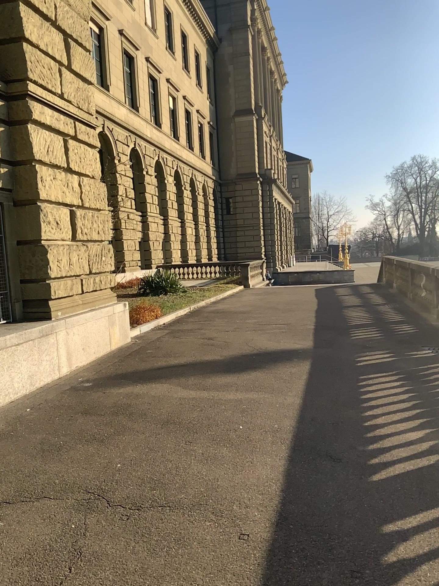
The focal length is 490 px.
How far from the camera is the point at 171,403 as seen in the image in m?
4.97

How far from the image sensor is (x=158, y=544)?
2.62 m

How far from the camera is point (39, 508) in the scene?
9.90 ft

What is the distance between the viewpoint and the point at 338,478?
3387 mm

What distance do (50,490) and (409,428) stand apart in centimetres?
297

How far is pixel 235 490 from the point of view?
128 inches

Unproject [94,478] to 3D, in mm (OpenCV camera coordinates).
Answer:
(-874, 1342, 3398)

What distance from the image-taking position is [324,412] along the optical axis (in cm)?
473

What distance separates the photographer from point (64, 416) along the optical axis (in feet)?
15.6

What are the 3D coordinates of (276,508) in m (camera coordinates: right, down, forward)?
(0.36, 1.37, 3.01)

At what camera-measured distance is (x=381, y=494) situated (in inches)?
125

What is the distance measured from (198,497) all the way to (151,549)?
620mm

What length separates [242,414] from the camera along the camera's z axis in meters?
4.66

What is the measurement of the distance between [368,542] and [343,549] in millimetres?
172

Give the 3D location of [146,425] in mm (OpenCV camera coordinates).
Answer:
(-646, 1244, 4340)
